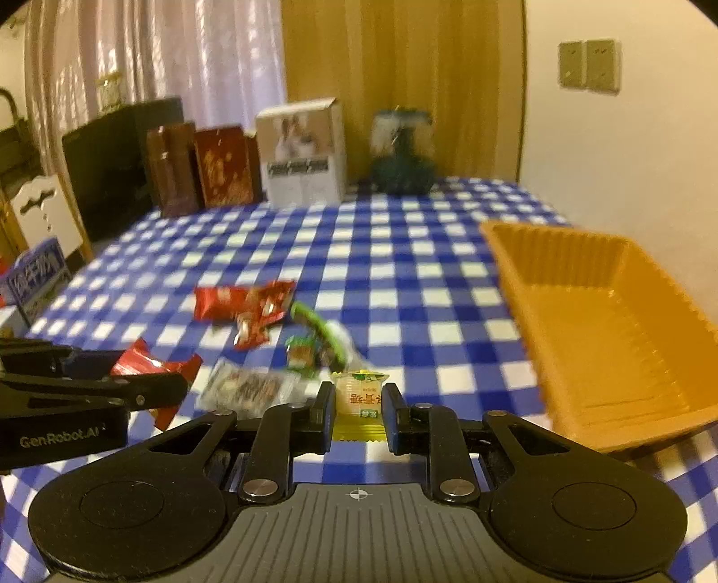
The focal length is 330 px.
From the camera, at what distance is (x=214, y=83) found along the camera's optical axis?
115.7 centimetres

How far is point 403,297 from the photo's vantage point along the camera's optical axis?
33.7 cm

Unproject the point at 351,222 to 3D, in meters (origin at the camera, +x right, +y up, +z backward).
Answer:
(-0.010, 0.135, -0.503)

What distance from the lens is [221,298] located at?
314 millimetres

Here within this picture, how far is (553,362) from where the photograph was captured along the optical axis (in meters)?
0.166

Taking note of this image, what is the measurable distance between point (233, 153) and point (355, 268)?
1.190ft

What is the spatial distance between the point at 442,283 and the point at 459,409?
16.6 centimetres

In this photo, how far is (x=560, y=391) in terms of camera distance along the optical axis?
0.491 ft

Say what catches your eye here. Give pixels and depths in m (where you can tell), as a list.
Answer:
- empty orange basket (606, 323): 0.279 m
- small pale yellow snack packet (360, 399): 0.126 m
- clear-wrapped snack (247, 386)

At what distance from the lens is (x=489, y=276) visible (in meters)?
0.362

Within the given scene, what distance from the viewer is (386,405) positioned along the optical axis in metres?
0.115

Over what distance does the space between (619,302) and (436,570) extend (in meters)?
0.400

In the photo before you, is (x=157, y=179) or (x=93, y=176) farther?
(x=93, y=176)

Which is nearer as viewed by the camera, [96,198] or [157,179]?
[157,179]

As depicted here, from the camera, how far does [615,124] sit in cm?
31.7

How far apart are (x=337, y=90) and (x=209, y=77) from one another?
41.69 inches

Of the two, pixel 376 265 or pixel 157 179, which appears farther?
pixel 157 179

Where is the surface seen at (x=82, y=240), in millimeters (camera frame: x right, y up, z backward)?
(-1281, 328, -1143)
